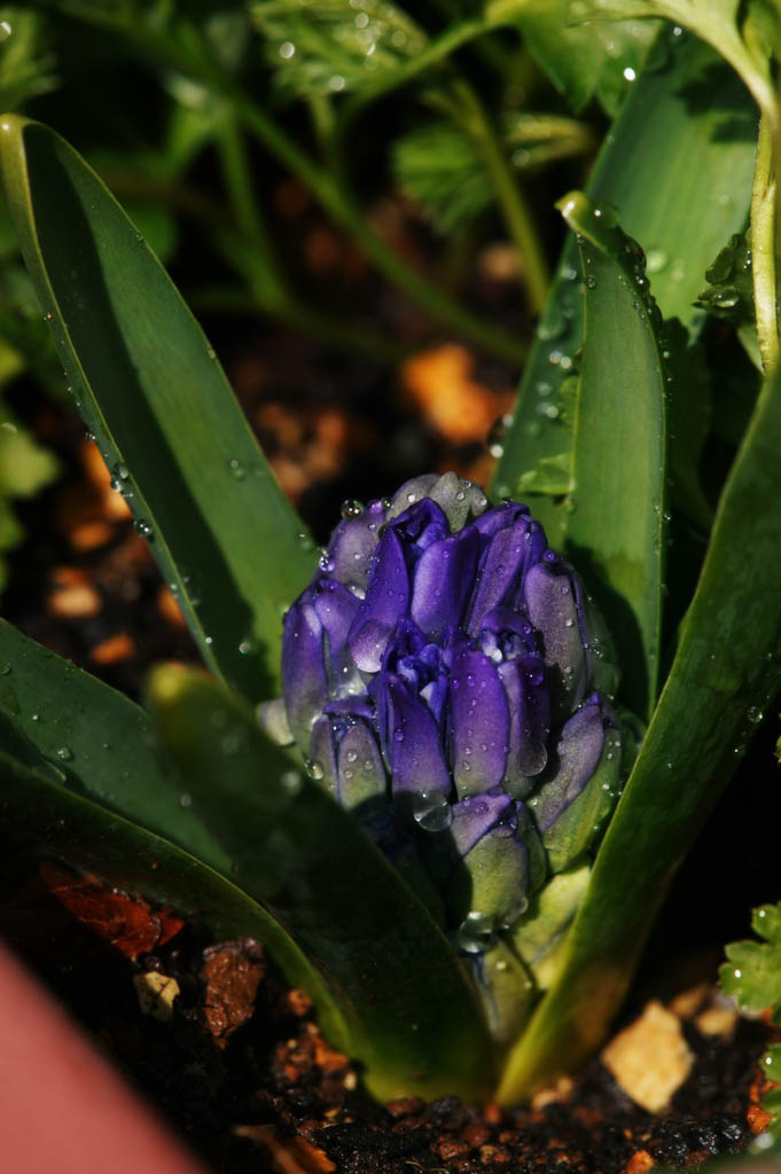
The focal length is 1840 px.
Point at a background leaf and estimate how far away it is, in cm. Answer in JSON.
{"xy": [663, 213], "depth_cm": 22.0}
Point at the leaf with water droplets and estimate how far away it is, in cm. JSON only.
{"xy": [621, 445], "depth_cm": 20.4}
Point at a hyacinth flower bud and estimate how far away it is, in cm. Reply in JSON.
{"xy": [454, 703], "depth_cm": 18.8}
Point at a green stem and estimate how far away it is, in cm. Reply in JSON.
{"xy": [766, 248], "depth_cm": 19.4}
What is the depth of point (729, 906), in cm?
25.1
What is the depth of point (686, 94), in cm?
21.9
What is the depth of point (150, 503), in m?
0.206
